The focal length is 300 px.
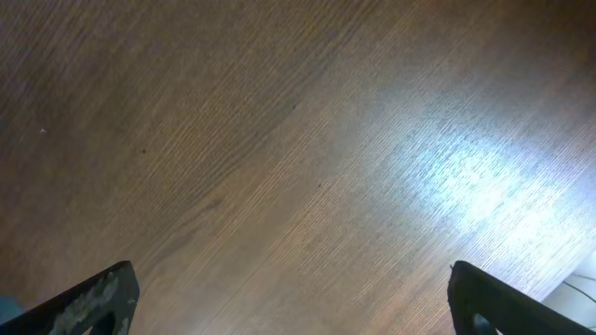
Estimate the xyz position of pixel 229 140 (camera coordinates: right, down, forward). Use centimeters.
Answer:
(-6.1, -2.4, 28.0)

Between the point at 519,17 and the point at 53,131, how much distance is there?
43.9cm

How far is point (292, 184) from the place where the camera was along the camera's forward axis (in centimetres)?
29.6

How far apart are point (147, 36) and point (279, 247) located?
22.9cm

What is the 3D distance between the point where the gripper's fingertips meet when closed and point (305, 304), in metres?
0.26

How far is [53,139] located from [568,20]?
19.31 inches

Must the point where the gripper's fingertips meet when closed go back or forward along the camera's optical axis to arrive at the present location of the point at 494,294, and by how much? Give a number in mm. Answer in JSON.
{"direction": "back", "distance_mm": 21}

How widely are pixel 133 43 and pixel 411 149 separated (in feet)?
0.89

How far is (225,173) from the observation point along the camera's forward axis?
0.29 metres

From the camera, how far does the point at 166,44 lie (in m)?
0.26

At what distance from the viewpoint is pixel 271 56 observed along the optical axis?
10.54 inches

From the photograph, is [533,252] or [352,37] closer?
[352,37]

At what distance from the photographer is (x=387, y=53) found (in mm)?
278

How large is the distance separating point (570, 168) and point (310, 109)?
29.2 cm

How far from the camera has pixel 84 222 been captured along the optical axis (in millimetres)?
283

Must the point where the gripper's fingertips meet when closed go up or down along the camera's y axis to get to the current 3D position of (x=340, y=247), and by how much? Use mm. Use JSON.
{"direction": "down", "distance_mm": 50}

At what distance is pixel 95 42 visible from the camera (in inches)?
9.88

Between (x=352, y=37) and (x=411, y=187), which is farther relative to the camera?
(x=411, y=187)

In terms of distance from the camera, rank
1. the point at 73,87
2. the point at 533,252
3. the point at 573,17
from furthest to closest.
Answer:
the point at 533,252 → the point at 573,17 → the point at 73,87

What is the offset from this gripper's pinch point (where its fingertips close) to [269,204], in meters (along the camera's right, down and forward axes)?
(-0.025, 0.002, 0.203)

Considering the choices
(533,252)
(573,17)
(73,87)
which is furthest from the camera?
(533,252)

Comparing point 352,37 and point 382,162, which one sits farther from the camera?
point 382,162

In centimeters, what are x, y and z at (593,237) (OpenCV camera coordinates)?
(34.4, 8.2, 34.6)

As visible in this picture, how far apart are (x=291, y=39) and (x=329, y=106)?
6.8cm

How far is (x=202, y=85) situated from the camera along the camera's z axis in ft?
0.88

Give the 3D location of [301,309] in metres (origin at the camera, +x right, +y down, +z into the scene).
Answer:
(0.006, 0.156, 0.328)

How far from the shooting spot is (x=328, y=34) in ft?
0.88
